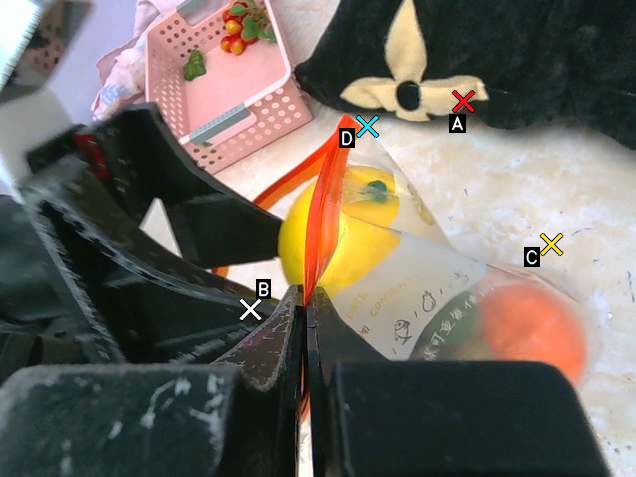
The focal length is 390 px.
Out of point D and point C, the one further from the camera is point D.
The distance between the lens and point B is 0.15 m.
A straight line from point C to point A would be 0.15 m long.
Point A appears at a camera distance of 0.37 m.
